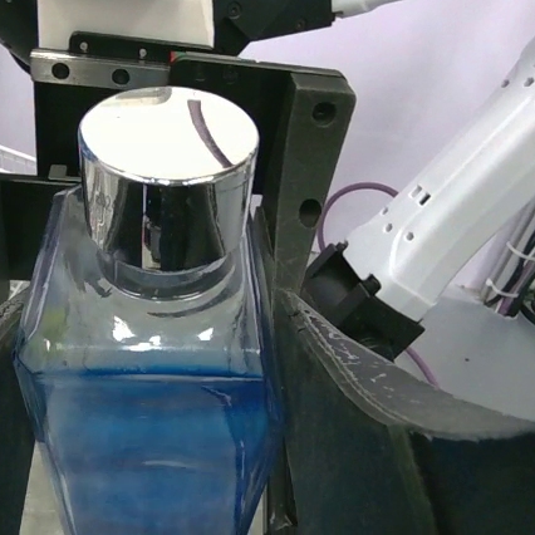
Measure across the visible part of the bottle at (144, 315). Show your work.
Physical size ~ 4.9 cm
Opposite edges: (20, 326), (261, 305)
Apparent size = sqrt((261 - 20)**2 + (326 - 305)**2) = 242 px
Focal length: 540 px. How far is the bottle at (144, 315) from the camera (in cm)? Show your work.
Distance = focal length * physical size / apparent size = 540 * 4.9 / 242 = 10.9 cm
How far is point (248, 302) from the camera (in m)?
0.11
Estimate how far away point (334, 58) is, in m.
0.60
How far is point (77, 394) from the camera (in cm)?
10.3
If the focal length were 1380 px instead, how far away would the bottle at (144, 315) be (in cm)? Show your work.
Distance = focal length * physical size / apparent size = 1380 * 4.9 / 242 = 27.9 cm
